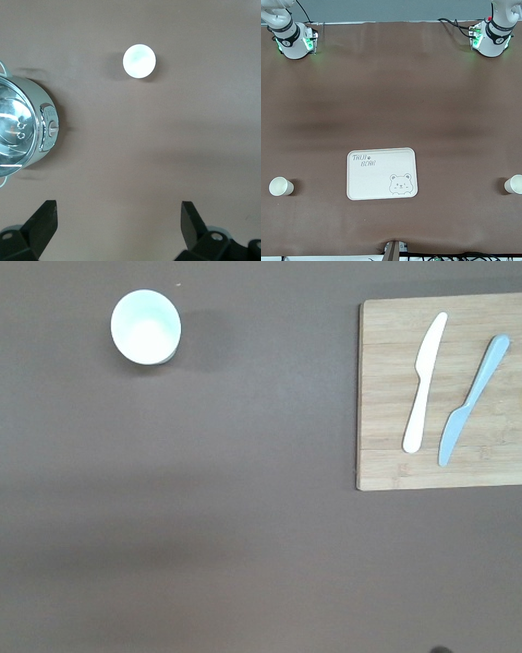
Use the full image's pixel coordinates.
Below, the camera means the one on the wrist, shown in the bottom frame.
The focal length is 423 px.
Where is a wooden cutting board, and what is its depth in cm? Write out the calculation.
Pixel: (390, 461)
Edges: (462, 297), (469, 486)
Apparent size = sqrt((469 - 462)^2 + (486 - 297)^2) = 189 px
Physical size ≈ 23.9 cm
Depth = focal length * physical size / apparent size = 423 * 23.9 / 189 = 53.5 cm
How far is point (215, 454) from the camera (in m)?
0.57
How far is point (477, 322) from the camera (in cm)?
52.3
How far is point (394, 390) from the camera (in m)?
0.54
